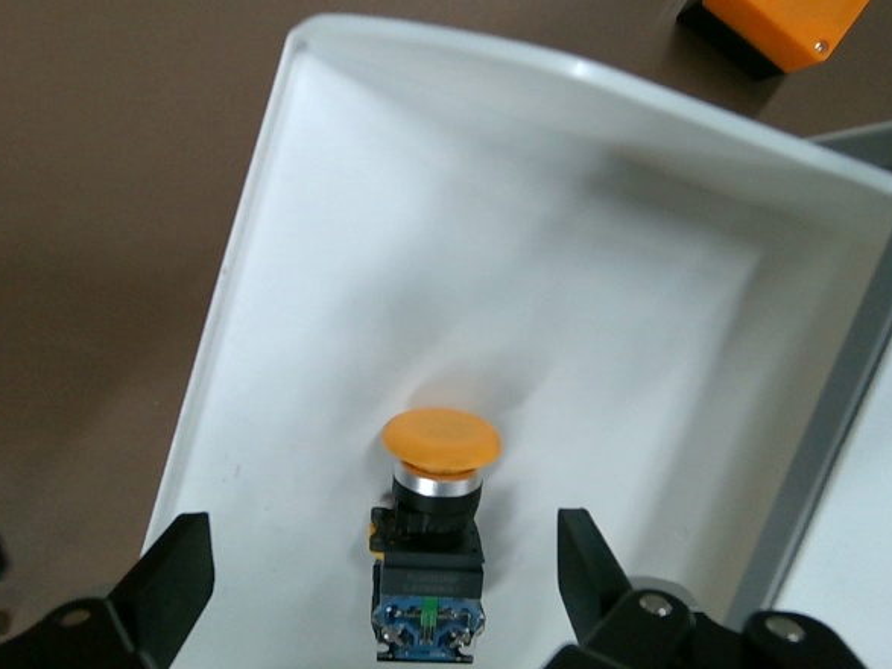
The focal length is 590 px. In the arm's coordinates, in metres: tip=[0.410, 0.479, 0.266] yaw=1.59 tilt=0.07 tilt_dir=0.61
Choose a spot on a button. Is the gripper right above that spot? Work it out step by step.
Button: at (439, 441)
Going straight down, the gripper lands at: (386, 454)
Offset right in the picture ≈ 0.017 m
Offset up in the picture ≈ 0.016 m
Picture right, in the arm's axes = (cos(yaw), sin(yaw)) = (cos(1.59), sin(1.59)) = (-0.019, 1.000)
Picture up, in the arm's axes = (-sin(yaw), cos(yaw)) = (-1.000, -0.019)
Move = offset right × picture right + offset up × picture up = 0.017 × (-0.019, 1.000) + 0.016 × (-1.000, -0.019) = (-0.016, 0.017) m
Target = tip + move = (0.410, 0.479) + (-0.016, 0.017) = (0.394, 0.496) m
Length of the move = √((-0.016)² + 0.017²) = 0.023 m
Lined up (within 0.02 m)? 0.023 ≥ 0.02, so no
